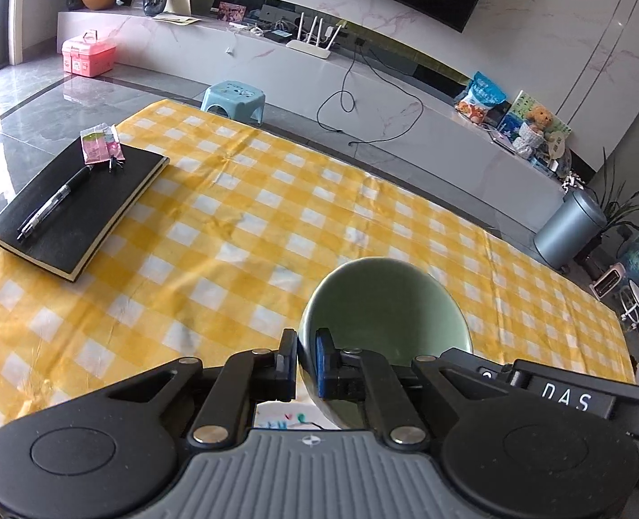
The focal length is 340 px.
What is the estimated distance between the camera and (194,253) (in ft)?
1.07

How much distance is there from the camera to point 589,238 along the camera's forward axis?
4.099 ft

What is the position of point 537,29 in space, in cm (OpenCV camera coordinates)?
(104.5, -107.9, 104.8)

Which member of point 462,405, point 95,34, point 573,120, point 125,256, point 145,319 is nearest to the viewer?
point 462,405

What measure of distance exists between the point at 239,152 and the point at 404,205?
26.2cm

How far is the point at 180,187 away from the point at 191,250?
100 millimetres

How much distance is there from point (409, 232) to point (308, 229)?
0.15 m

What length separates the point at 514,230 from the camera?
148.1cm

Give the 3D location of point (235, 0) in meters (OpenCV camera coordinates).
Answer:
(-0.420, -1.332, 1.307)

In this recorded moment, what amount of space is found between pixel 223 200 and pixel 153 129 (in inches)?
7.36

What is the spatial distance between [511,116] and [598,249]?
1218 millimetres

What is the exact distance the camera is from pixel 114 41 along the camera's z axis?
1243mm

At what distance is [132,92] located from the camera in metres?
1.20

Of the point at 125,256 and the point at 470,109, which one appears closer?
the point at 125,256

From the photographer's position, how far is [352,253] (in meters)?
0.40

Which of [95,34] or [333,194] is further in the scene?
[95,34]

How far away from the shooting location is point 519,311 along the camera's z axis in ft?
1.47

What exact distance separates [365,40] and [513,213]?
1137 mm

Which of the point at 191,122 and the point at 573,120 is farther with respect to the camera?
the point at 573,120

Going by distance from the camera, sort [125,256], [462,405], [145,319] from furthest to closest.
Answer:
1. [125,256]
2. [145,319]
3. [462,405]

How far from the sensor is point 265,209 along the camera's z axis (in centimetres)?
40.1

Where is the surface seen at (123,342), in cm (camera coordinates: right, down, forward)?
(-16.4, 7.0, 24.2)

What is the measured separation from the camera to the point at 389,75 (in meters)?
1.38
